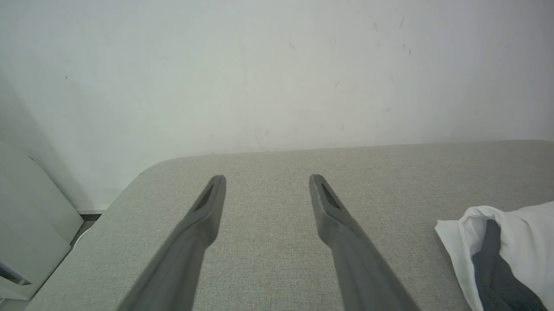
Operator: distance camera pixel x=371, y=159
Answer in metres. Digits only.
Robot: 0.443
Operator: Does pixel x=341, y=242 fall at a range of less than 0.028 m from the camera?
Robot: no
